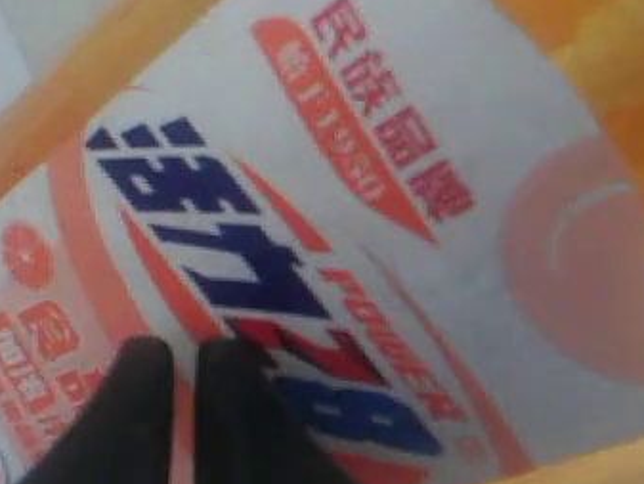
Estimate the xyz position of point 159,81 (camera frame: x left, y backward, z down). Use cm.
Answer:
(2.0, -11.7, -2.0)

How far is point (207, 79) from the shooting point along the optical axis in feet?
0.373

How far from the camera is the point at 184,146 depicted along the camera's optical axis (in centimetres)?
11.7

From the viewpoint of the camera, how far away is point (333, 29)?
0.347ft

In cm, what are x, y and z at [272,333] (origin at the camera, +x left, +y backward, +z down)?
(0.6, -12.3, 1.2)

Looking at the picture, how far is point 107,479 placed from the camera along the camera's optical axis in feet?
0.278

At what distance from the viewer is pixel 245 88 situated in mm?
112

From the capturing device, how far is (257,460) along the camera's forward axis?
0.297 feet

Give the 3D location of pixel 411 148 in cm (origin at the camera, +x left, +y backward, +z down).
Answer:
(-1.0, -10.7, -1.0)

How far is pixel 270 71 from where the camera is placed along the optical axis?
110 mm

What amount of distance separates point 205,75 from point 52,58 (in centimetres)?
21.8

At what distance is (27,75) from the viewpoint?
0.301 meters

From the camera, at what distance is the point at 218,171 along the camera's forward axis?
11.6 cm

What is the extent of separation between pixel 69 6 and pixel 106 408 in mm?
262
